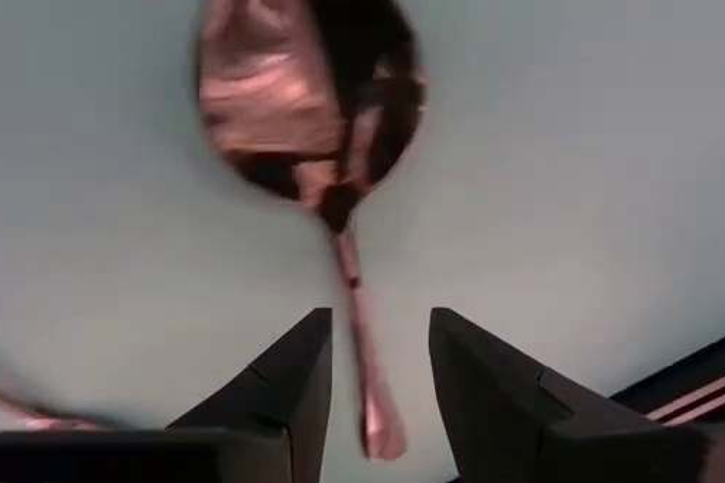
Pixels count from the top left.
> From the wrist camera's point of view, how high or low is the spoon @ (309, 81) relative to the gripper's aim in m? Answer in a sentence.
Go 0.055 metres up.
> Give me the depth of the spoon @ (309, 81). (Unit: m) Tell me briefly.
Somewhere near 0.084 metres.
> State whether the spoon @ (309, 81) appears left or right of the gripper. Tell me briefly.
Confirmed: left.
